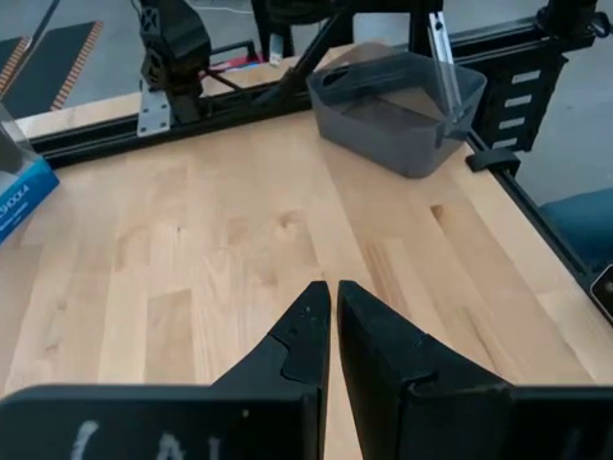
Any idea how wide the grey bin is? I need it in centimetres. roughly 21.5 centimeters
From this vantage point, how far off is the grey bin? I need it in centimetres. roughly 59.5 centimeters
